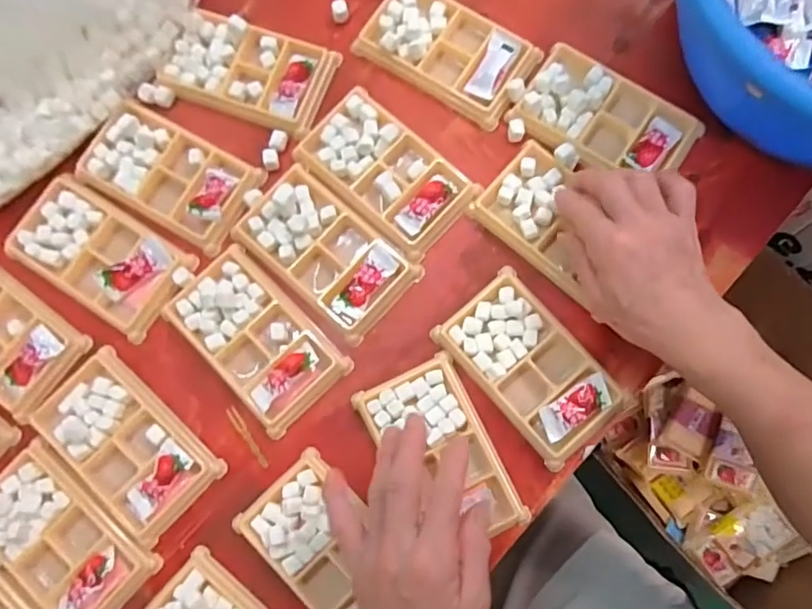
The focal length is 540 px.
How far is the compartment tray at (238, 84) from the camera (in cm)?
44.3
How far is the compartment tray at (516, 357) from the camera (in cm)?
39.9
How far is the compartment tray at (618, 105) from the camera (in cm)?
42.7
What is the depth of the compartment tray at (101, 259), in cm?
42.8
